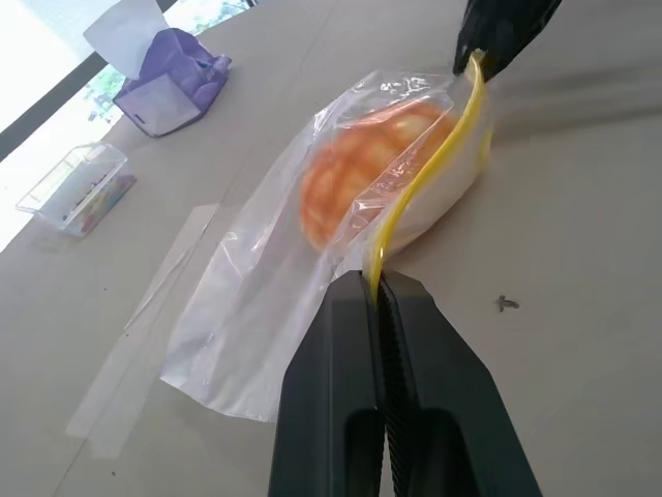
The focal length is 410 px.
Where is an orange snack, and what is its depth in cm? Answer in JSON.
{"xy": [348, 165], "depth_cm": 19.7}
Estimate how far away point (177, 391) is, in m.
0.207
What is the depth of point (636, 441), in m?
0.107
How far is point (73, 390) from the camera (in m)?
0.254
